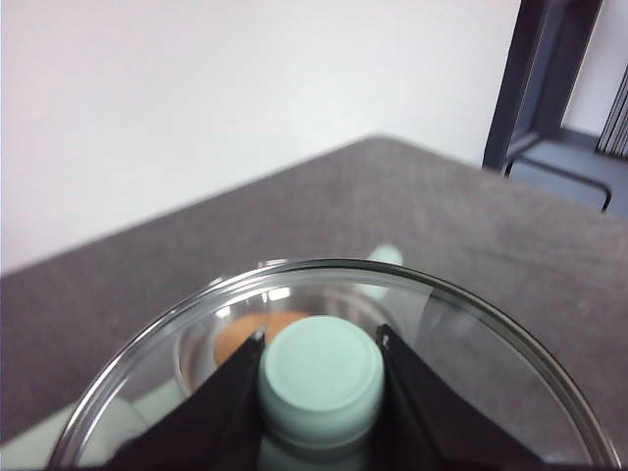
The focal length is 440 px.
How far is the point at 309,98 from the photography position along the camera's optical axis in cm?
79.4

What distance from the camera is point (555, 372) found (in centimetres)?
14.7

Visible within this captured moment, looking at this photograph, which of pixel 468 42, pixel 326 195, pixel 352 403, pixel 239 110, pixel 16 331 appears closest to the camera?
pixel 352 403

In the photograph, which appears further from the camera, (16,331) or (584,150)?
(584,150)

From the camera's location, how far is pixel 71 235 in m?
0.590

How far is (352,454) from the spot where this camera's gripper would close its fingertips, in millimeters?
31

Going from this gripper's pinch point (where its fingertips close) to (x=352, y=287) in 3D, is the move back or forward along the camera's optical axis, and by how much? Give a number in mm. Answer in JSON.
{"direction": "forward", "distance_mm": 61}

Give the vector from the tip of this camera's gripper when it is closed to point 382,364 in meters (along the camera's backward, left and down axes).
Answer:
(0.021, -0.013, 0.000)

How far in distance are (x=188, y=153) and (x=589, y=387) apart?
581 mm

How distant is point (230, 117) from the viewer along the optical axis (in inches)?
27.13

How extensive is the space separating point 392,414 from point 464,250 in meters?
0.567

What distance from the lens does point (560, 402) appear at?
14.0cm

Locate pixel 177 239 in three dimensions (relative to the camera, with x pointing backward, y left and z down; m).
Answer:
(-0.620, 0.200, 0.006)

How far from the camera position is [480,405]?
0.126m

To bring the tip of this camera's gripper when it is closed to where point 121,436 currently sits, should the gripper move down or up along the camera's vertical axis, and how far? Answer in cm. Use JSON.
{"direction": "down", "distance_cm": 3.1}

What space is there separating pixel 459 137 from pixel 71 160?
106.2cm

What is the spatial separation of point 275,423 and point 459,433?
4.2 centimetres

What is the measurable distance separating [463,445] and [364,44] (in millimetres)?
865

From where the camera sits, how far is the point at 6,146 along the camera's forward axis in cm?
49.2

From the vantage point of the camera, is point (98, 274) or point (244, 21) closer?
point (98, 274)

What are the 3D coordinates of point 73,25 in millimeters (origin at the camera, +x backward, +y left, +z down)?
(-487, 270, -230)

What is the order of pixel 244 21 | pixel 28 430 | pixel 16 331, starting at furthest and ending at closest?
1. pixel 244 21
2. pixel 16 331
3. pixel 28 430

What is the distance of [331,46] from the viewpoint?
2.555ft

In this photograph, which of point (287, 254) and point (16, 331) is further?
point (287, 254)

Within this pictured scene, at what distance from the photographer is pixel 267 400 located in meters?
0.099

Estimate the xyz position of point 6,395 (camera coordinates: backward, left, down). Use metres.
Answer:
(-0.407, 0.288, 0.146)

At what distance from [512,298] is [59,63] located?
1.949ft
